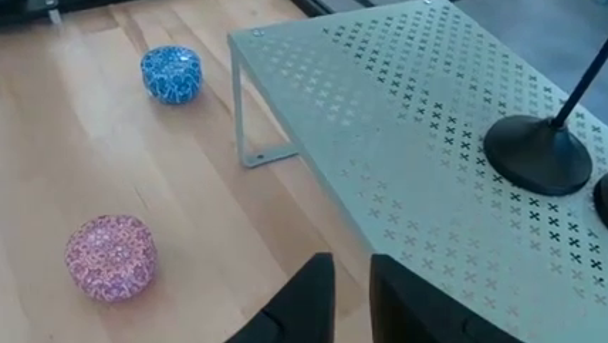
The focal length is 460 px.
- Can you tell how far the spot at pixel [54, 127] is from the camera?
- Maybe 472 millimetres.
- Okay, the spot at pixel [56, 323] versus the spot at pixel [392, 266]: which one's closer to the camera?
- The spot at pixel [392, 266] is closer to the camera.
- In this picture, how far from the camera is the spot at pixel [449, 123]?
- The depth is 320 millimetres.
